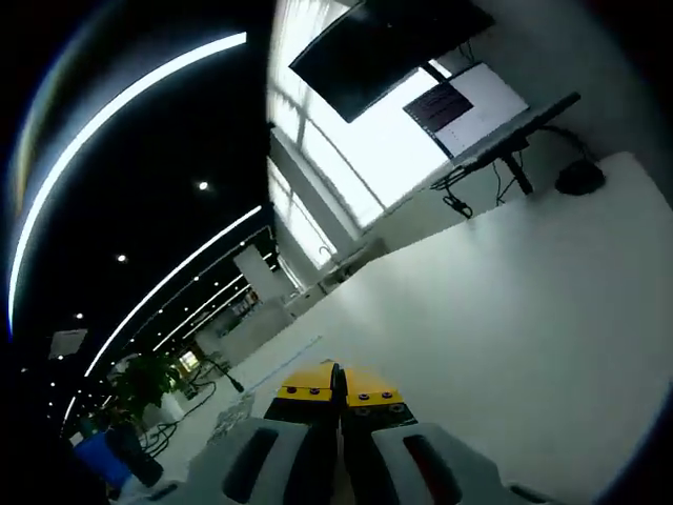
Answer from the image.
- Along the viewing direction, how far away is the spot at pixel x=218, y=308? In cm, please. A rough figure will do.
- approx. 492 centimeters
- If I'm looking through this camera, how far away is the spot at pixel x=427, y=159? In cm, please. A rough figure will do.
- approx. 107 centimeters
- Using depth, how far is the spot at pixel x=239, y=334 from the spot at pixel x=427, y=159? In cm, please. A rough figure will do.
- approx. 138 centimeters
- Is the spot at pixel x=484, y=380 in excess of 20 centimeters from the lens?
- no
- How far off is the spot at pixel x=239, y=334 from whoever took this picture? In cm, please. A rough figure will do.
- approx. 104 centimeters
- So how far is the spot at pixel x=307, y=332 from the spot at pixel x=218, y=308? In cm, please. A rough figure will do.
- approx. 550 centimeters
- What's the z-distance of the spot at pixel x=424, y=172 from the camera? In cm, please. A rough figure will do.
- approx. 115 centimeters
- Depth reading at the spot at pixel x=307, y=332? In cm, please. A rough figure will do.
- approx. 61 centimeters
